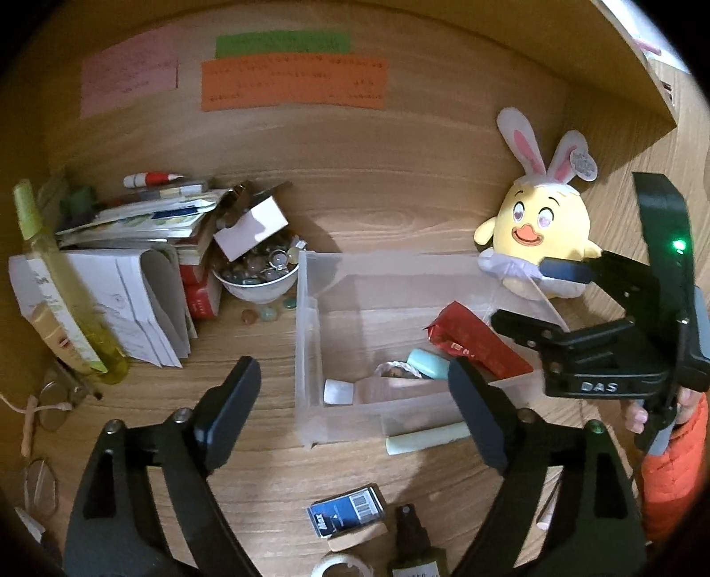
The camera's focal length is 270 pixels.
What is the distance between the camera and the surface at (479, 298), in cm? Format: JSON
=> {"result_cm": 33.5}
Estimate how far the surface at (376, 109) lies from the surface at (223, 306) in the physical scene. In cm, please. Format: JSON
=> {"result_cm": 29.3}
From the camera's point of view, which is nearer: the surface at (143, 229) or the surface at (282, 261)? Format: JSON
=> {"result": "surface at (143, 229)"}
Work out how far the surface at (376, 109) is from the camera's viewpoint. In cm, please. Format: JSON
=> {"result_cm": 26.8}
Could you work out the distance between the surface at (282, 261) and the surface at (278, 329), in cm? Format: JSON
=> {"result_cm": 7.3}
